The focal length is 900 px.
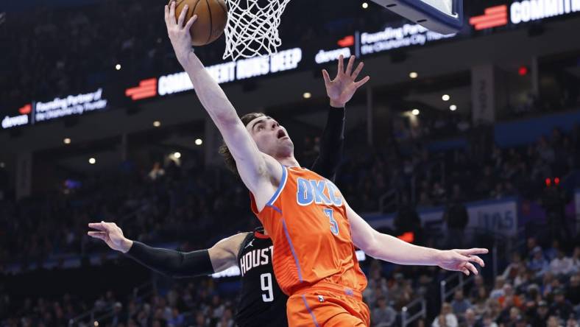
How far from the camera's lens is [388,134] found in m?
26.9

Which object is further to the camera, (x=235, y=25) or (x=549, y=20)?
(x=549, y=20)

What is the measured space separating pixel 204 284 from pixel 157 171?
8.65 meters

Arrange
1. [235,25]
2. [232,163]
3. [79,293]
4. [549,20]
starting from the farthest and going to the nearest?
1. [79,293]
2. [549,20]
3. [235,25]
4. [232,163]

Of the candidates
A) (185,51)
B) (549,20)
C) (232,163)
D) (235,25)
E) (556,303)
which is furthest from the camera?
(549,20)

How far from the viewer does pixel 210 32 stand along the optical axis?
4699mm

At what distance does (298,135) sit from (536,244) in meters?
13.3

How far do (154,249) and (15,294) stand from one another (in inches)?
800

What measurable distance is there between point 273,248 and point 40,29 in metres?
29.6

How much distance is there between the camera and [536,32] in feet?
71.2

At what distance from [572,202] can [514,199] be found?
117 cm

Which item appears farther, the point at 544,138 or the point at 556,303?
the point at 544,138

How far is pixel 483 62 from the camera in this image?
24.5m

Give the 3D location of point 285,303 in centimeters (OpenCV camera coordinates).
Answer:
(-2, 74, 476)

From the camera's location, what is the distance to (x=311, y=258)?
434 cm

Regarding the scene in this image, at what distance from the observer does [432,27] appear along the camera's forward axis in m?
6.79

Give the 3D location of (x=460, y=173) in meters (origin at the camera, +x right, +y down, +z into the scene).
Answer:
(3.93, 0.23, 20.67)

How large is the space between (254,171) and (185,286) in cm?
1722

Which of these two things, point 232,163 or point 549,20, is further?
point 549,20

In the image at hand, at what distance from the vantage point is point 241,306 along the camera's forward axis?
4914 mm

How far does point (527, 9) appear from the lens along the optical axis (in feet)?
63.7

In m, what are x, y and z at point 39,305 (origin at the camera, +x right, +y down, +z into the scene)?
(-6.45, 3.65, 23.08)

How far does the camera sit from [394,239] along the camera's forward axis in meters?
5.04
